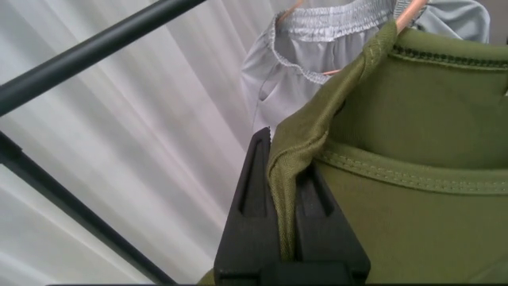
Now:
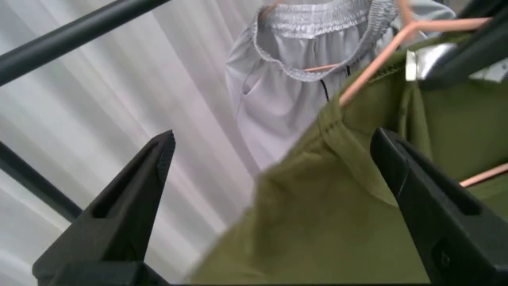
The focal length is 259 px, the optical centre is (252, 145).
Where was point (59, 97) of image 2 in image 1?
[75, 109]
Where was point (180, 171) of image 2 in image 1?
[194, 179]
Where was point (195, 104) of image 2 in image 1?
[208, 112]
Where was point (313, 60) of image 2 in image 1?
[333, 63]
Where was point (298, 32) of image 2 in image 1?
[317, 35]
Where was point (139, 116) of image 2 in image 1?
[153, 125]
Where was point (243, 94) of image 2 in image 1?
[259, 100]
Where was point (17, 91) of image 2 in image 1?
[36, 105]
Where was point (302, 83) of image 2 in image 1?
[321, 87]
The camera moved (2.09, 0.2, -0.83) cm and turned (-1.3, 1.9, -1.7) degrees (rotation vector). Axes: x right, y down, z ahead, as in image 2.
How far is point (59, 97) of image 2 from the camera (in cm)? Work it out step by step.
Match in image 1: (75, 109)
Lens distortion: small
Without the rotation = (75, 109) rotated by (1.3, -1.9, 1.7) degrees = (63, 97)
Disparity in x = 63 - 59 = 4 px, too small to triangulate
Depth ~ 80.8 cm
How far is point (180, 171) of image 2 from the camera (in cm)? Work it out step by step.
Match in image 1: (194, 179)
Lens distortion: small
Without the rotation = (194, 179) rotated by (1.3, -1.9, 1.7) degrees = (184, 171)
Disparity in x = 184 - 180 = 4 px, too small to triangulate
Depth ~ 107.1 cm
